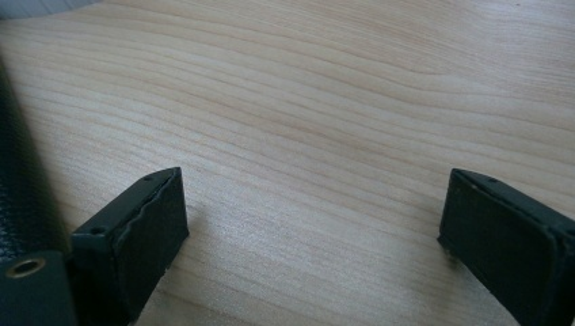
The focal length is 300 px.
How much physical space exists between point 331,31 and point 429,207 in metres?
0.09

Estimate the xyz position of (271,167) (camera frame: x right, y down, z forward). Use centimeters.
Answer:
(-0.6, 0.2, 10.9)

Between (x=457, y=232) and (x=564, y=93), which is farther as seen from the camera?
(x=564, y=93)

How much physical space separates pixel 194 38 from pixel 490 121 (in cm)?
13.6

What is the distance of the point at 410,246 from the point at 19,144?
144 millimetres

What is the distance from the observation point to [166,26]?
0.480 ft

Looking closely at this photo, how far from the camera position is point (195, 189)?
105 mm

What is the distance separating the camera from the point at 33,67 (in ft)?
0.44

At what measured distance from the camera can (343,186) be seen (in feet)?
0.34

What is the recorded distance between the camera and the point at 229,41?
0.462 feet

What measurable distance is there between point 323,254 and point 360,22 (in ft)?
0.38

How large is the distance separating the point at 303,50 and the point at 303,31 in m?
0.01

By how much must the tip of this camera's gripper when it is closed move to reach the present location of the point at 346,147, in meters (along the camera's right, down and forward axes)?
(0.014, -0.012, 0.000)

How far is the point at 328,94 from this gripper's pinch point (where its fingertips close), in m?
0.04

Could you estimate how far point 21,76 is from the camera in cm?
13.1

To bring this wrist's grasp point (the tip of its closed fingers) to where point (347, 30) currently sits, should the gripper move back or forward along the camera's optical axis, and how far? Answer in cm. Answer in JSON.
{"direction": "forward", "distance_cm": 3.2}

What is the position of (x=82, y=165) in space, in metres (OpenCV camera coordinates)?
(-0.077, 0.001, 0.110)

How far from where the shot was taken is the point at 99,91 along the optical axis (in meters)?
0.13

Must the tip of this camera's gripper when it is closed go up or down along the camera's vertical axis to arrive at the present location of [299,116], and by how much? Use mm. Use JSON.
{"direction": "up", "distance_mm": 25}

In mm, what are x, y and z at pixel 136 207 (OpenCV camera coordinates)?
(-33, 10, 65)

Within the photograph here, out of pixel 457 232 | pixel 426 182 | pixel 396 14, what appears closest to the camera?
pixel 457 232

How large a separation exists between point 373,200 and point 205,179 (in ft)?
0.20

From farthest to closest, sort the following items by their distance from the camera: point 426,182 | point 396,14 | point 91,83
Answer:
point 396,14
point 91,83
point 426,182

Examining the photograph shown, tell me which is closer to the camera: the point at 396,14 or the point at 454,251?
the point at 454,251

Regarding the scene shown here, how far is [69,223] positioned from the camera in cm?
9.9

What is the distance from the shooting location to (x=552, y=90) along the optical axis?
0.12 m

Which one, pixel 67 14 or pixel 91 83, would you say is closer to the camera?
pixel 91 83
